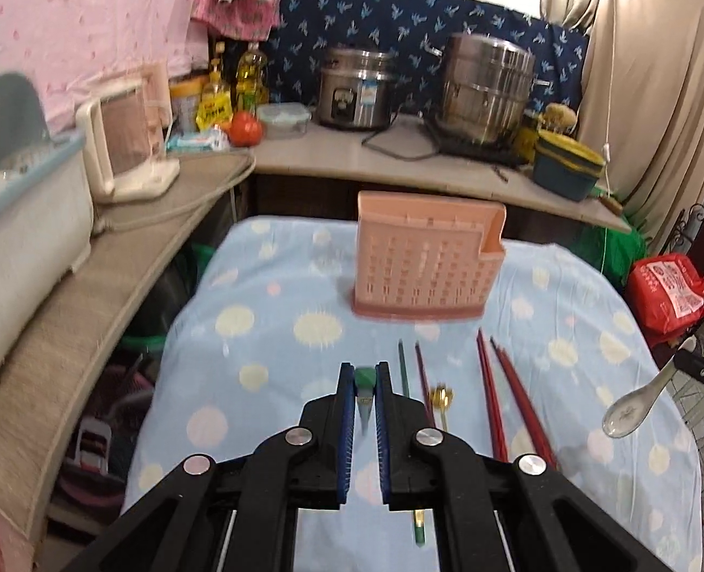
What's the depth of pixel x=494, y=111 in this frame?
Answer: Approximately 76.2 cm.
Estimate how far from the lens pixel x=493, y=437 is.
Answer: 30.5 cm.
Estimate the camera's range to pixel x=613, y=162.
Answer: It's roughly 94.3 cm from the lens.
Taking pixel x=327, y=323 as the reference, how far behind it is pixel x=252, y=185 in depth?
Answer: Close to 44.0 cm.
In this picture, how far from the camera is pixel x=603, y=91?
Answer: The depth is 77.5 cm.
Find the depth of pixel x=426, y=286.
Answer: I'd estimate 39.7 cm.
